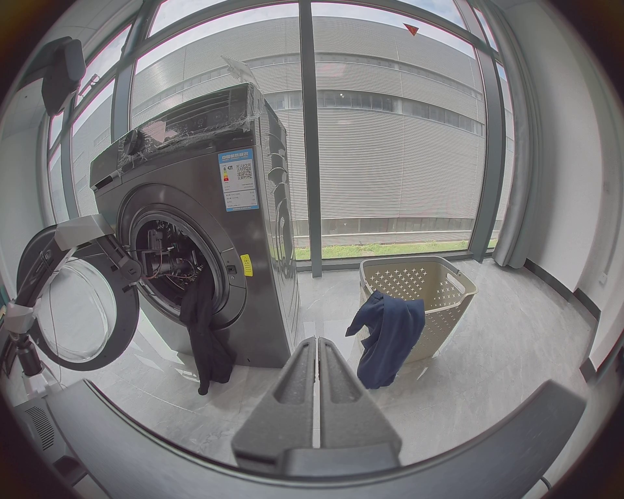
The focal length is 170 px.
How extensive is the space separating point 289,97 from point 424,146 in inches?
36.75

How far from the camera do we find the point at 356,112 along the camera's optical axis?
843mm

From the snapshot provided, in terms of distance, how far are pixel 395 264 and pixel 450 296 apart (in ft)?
0.890

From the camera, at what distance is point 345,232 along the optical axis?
1.185m

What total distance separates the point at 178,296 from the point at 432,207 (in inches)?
63.10

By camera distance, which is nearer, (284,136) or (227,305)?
(227,305)

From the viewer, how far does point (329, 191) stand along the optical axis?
1056mm

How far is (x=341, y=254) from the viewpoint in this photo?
4.119 feet

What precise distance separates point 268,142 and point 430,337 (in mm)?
761

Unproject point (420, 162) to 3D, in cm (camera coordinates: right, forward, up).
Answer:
(74.5, 97.6, 59.9)

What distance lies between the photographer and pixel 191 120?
0.742 ft

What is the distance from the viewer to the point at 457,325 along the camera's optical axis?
659 mm

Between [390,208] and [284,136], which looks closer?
[284,136]

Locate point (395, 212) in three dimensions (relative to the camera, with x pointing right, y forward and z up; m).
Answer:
(0.594, 1.134, 0.261)

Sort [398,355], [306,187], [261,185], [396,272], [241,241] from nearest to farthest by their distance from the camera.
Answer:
[261,185]
[241,241]
[398,355]
[396,272]
[306,187]

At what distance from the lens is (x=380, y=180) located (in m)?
1.033

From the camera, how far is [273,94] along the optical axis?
76.2 cm

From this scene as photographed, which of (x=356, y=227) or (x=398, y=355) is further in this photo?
(x=356, y=227)

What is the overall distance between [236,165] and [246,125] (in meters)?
0.073

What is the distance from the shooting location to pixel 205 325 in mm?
414

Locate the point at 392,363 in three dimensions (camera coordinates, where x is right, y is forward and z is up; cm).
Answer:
(23.3, 41.2, -33.7)

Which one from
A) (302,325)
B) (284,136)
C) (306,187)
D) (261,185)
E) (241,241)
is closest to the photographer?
(261,185)

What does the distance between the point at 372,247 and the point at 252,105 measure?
1.184 meters
